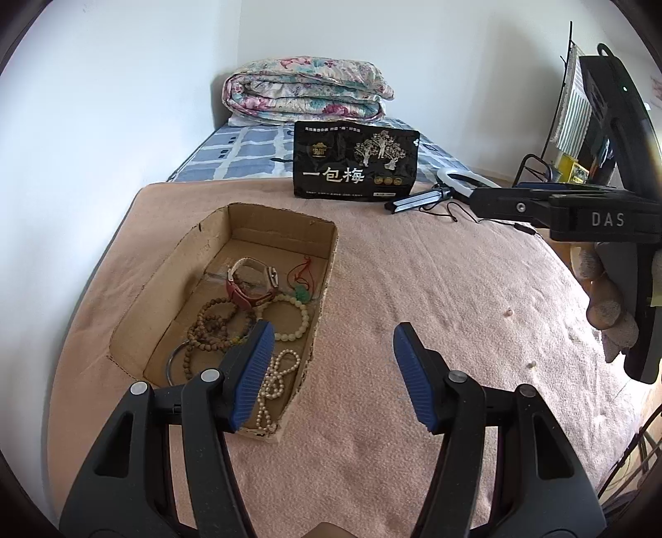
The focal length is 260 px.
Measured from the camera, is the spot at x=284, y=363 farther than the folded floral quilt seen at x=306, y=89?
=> Nope
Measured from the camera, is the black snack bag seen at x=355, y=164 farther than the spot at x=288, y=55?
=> Nope
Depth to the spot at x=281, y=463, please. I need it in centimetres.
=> Roughly 16.5 cm.
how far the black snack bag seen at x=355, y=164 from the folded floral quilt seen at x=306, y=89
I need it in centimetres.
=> Best guess: 72.0 cm.
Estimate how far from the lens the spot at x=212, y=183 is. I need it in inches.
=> Approximately 19.1 in.
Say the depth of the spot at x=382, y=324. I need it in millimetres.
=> It's 287 mm away.
